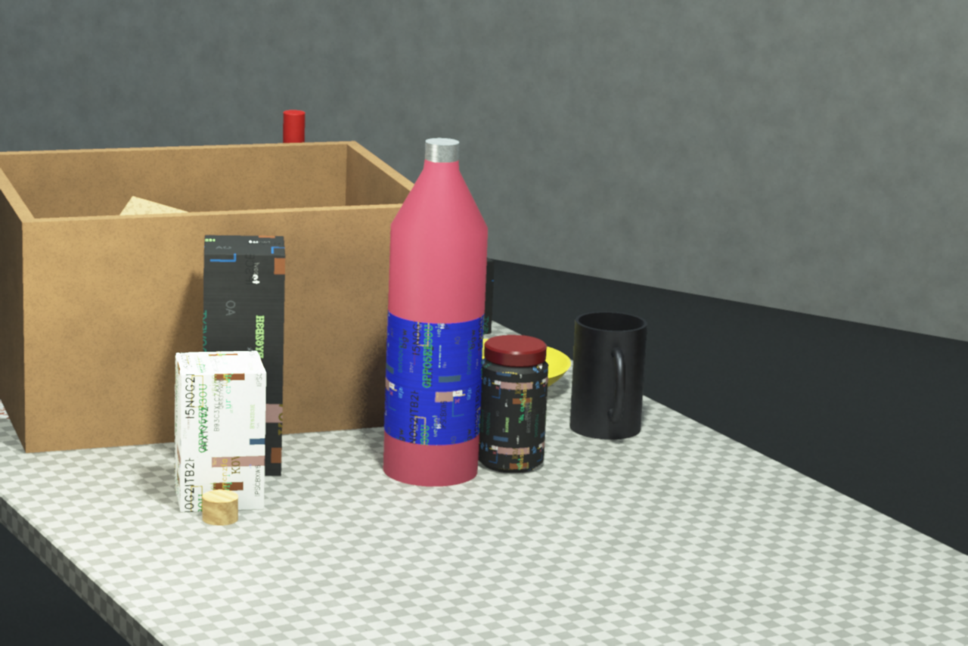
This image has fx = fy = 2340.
the mug at column 608, row 375 distance from the cylinder at column 220, row 507 ... 0.44 metres
3D distance between the jar at column 513, row 404 and the box at column 219, row 427 ... 0.28 metres
estimated depth of the mug at column 608, row 375 ... 2.26 metres
